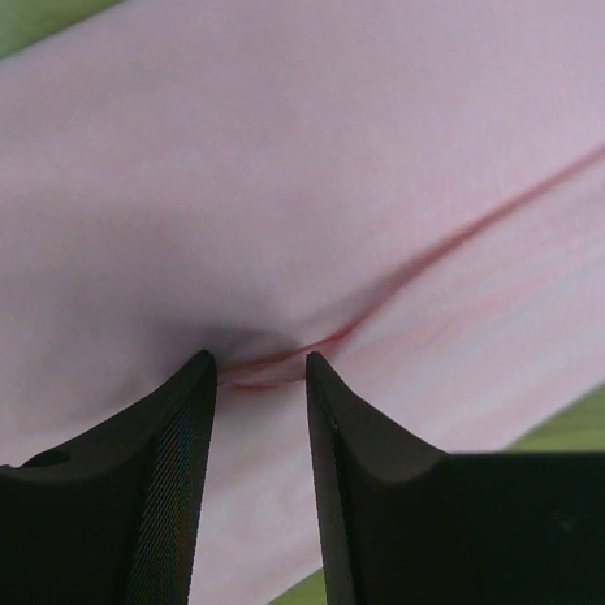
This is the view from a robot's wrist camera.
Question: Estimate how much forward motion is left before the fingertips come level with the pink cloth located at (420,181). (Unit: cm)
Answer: Close to 3.9 cm.

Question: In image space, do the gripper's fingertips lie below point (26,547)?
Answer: No.

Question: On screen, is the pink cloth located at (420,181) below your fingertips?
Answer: No.

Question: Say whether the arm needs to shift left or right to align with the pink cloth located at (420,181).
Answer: I'm going with right.

